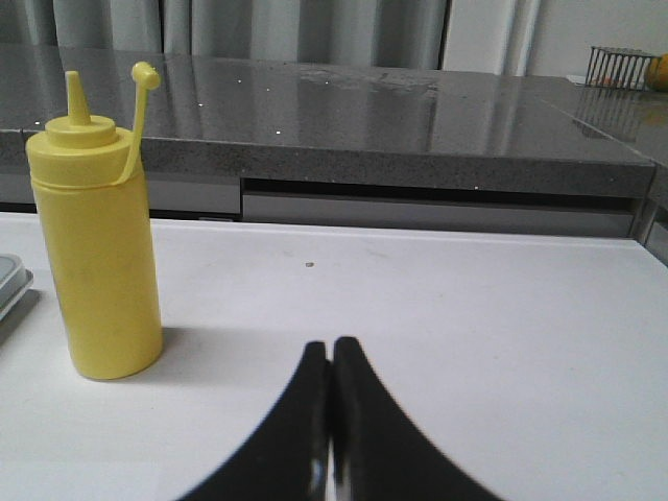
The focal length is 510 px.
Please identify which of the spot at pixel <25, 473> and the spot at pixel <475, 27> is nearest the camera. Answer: The spot at pixel <25, 473>
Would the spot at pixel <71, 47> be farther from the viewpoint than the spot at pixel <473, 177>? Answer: Yes
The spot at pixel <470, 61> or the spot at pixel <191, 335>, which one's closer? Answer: The spot at pixel <191, 335>
